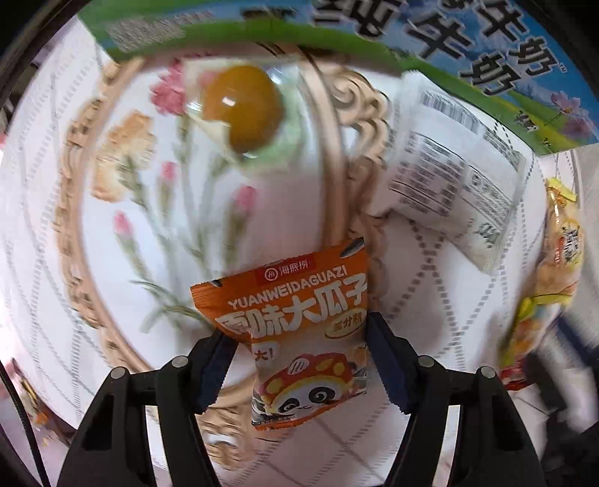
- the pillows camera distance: can't see any pillows
- the orange sunflower-seed packet seen at [300, 330] / the point at [147, 248] distance: 78 millimeters
- depth at the white snack packet: 92 millimeters
